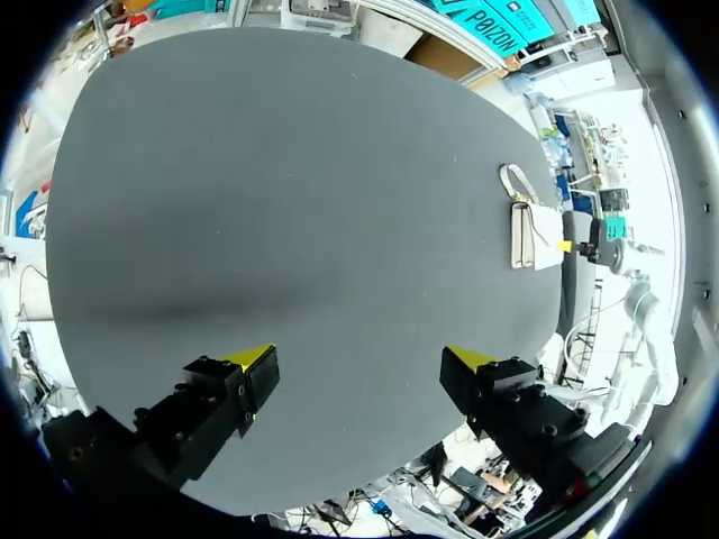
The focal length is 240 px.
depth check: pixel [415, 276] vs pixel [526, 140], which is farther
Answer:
Pixel [526, 140]
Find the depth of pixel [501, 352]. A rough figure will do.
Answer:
Approx. 408 millimeters
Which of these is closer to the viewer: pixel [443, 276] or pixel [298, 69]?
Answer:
Pixel [298, 69]
